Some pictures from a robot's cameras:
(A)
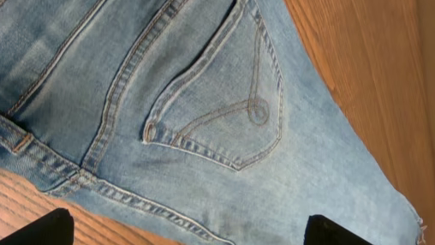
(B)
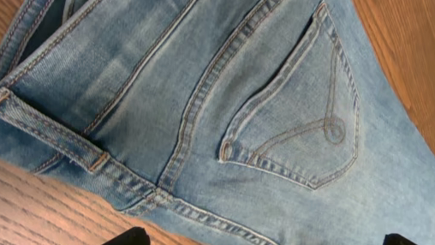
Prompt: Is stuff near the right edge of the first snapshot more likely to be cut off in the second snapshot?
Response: Yes.

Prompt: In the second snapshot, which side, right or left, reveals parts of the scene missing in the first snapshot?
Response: Left.

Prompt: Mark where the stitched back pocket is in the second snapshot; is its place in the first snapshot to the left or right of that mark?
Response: Left.

